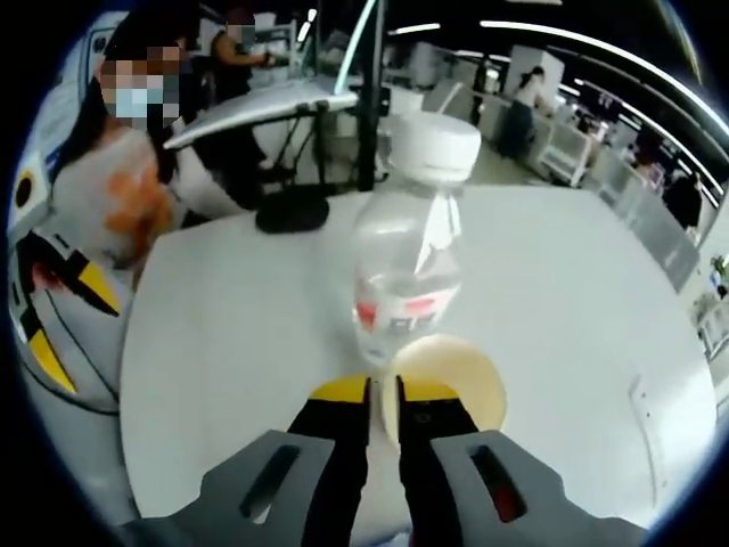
* **pixel (508, 122) observed depth:** 241.4 centimetres
* **pixel (388, 280) distance from lens:** 10.0 centimetres
* **closer to camera (pixel (336, 318) vs pixel (490, 101)):** pixel (336, 318)
* **farther from camera (pixel (549, 163) vs pixel (535, 433)):** pixel (549, 163)
* **pixel (412, 182) z distance from camera:** 8.1 centimetres
* **pixel (336, 318) distance from pixel (535, 433):** 21.3 centimetres
